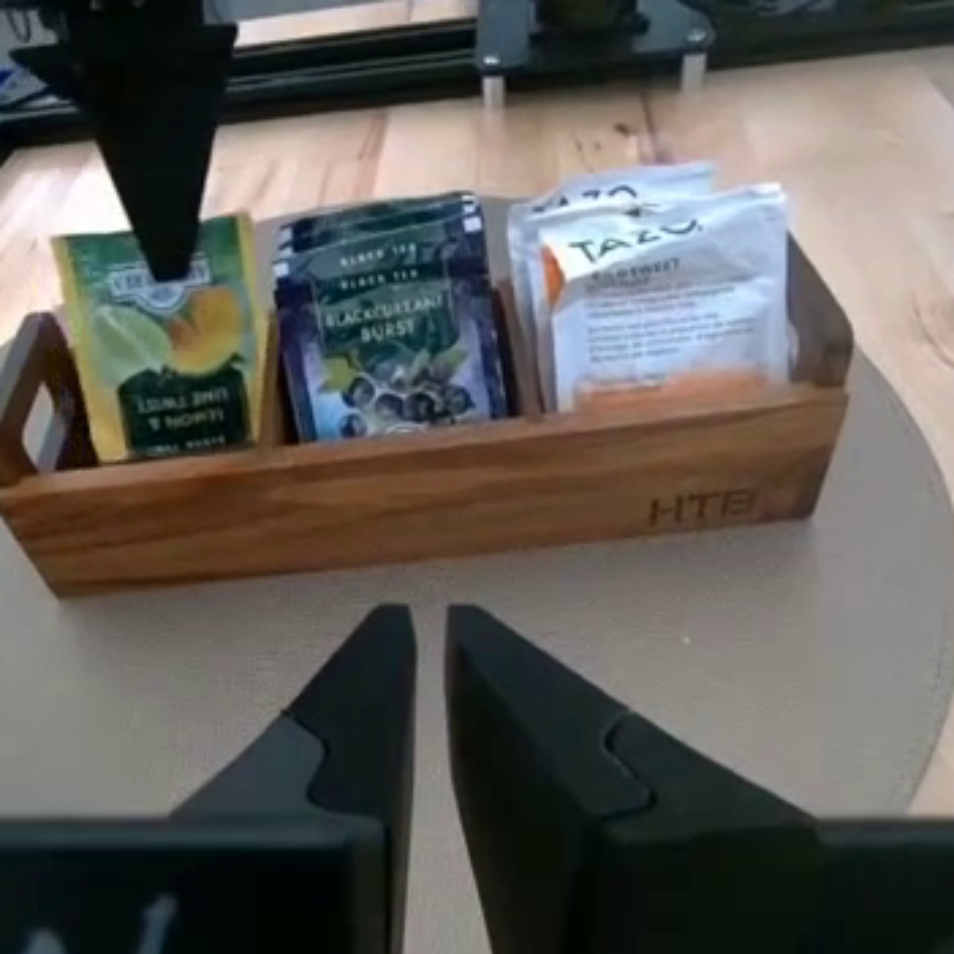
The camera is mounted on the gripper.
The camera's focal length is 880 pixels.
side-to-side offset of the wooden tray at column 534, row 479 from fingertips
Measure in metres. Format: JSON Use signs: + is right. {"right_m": 0.042}
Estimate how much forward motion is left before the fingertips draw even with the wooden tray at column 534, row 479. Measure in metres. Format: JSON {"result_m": 0.141}
